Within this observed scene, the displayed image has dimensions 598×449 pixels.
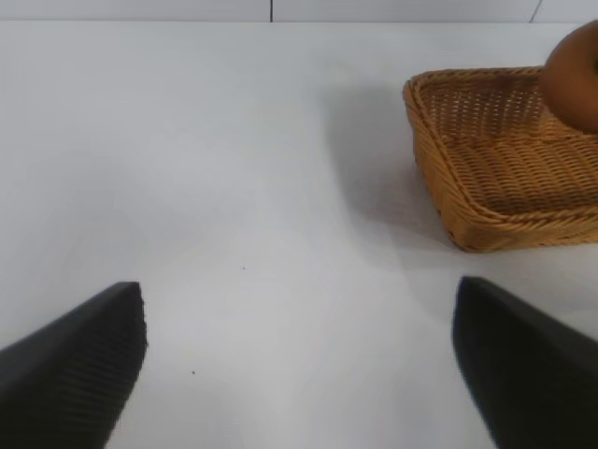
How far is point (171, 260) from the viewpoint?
1.393 feet

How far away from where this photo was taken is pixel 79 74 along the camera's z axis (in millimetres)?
579

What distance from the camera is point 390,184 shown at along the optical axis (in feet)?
1.64

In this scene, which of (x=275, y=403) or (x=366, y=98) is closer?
(x=275, y=403)

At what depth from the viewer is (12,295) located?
394 millimetres

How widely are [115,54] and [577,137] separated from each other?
55.7cm

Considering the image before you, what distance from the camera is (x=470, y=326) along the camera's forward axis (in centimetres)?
11.4

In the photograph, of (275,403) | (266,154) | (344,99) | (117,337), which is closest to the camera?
(117,337)

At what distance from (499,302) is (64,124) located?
1.731 feet

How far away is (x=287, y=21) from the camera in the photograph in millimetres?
686

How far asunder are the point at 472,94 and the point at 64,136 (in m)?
0.43

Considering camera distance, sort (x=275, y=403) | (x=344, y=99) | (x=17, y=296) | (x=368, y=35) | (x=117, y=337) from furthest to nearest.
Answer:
(x=368, y=35) → (x=344, y=99) → (x=17, y=296) → (x=275, y=403) → (x=117, y=337)

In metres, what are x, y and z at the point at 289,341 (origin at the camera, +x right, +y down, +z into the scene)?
(-0.012, 0.104, 0.385)

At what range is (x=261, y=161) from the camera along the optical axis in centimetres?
51.0

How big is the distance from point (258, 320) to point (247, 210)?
11.7cm

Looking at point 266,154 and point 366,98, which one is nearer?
point 266,154

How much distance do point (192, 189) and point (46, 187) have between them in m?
0.14

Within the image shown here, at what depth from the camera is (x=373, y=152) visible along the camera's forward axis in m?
0.53

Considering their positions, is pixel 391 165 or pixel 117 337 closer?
pixel 117 337

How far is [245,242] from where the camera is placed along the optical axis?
0.44 metres

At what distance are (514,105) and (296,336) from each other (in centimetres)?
33.1

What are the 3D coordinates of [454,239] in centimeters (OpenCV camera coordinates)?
(13.7, 2.6, 44.1)

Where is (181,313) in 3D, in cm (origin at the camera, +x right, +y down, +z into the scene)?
(-10.0, 8.3, 39.4)
